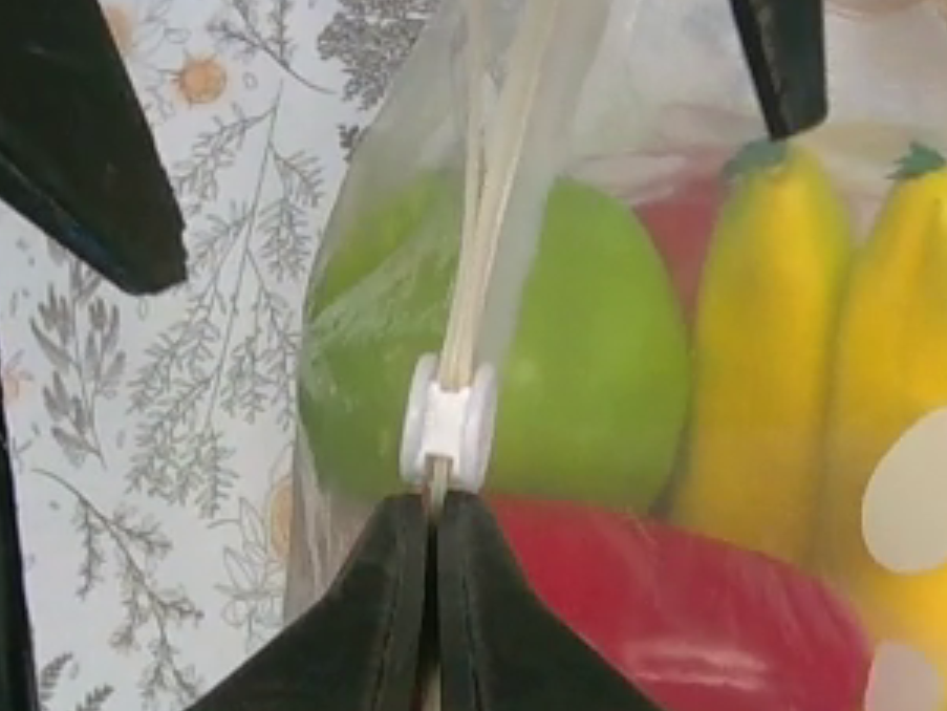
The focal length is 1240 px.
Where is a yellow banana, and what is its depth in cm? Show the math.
Pixel: (778, 256)
Edge pixels: (694, 340), (828, 357)
Apparent span = √((828 − 694)² + (357 − 340)²) = 135 px
Physical span ≈ 2.3 cm
Depth = focal length × physical span ÷ apparent span = 1240 × 2.3 ÷ 135 = 21.1 cm
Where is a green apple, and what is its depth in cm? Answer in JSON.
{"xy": [596, 372], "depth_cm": 20.8}
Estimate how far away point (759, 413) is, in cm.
21.2
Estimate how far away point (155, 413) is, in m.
0.430
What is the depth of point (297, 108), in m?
0.443
